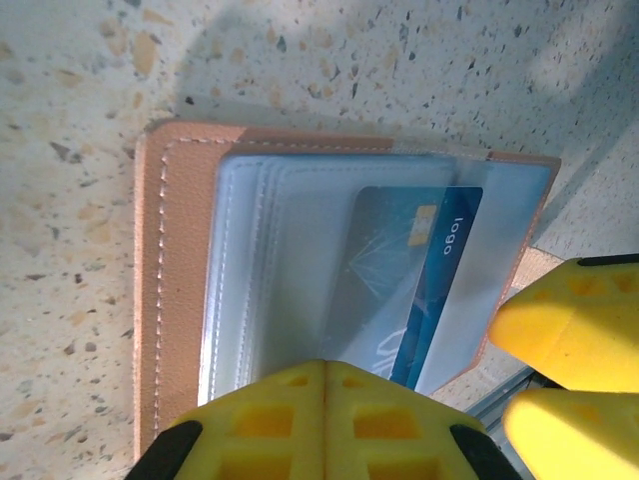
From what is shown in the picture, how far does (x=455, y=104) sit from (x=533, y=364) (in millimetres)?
88

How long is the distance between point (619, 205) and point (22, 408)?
0.34m

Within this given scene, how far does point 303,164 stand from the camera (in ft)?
0.23

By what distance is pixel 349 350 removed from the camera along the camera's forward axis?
0.10 metres

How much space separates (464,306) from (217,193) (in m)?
0.11

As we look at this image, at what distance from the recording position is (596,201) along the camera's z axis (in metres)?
0.23

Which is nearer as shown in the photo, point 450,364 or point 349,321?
point 349,321

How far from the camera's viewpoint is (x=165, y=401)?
0.259ft

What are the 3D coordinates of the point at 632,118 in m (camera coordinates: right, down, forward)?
(0.176, -0.068, 0.216)

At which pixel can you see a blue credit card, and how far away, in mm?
(419, 250), 104 mm

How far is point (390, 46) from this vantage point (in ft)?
0.29

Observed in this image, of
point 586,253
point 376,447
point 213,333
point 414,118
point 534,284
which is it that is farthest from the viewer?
point 586,253

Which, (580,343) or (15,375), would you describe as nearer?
(15,375)

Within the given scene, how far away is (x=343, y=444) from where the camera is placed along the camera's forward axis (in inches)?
2.26

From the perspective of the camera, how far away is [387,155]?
8.7cm

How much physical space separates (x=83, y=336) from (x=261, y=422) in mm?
36

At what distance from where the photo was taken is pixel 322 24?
0.244 ft

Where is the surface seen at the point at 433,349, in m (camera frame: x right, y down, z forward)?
(0.041, 0.039, 0.139)
